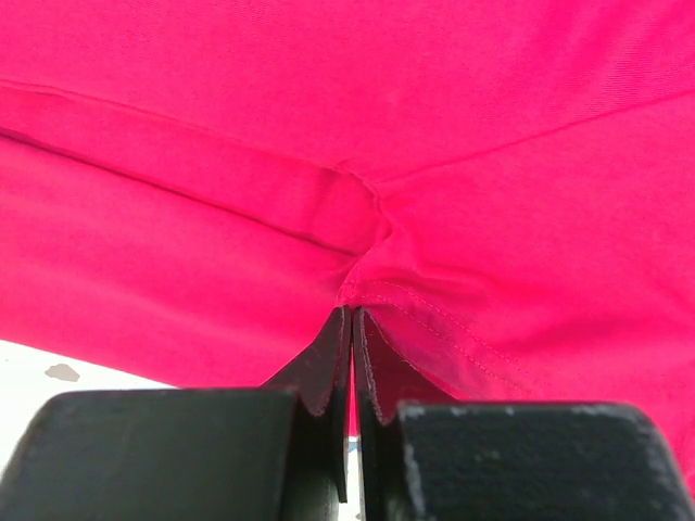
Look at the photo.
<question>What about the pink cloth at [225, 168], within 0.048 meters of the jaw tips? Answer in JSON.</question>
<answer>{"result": false}</answer>
